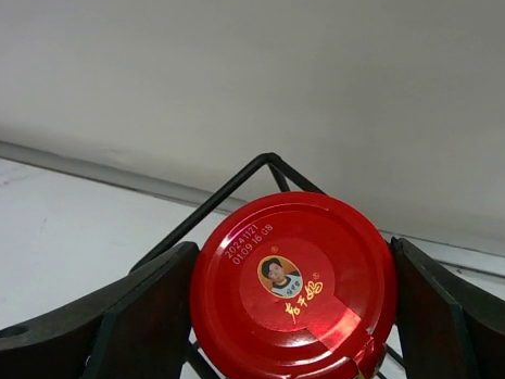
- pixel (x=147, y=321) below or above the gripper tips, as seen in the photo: below
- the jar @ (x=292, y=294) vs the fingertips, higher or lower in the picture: lower
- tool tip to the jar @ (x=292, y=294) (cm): 2.4
